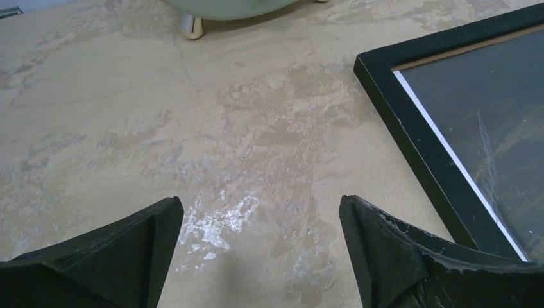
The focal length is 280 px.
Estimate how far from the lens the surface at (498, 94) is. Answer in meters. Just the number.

0.230

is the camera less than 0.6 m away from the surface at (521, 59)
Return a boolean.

true

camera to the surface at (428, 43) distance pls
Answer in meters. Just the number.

0.250

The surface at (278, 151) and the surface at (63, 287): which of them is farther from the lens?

surface at (278, 151)

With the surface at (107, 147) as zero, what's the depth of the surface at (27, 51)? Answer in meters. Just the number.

0.070

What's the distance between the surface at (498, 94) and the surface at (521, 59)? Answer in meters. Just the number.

0.049

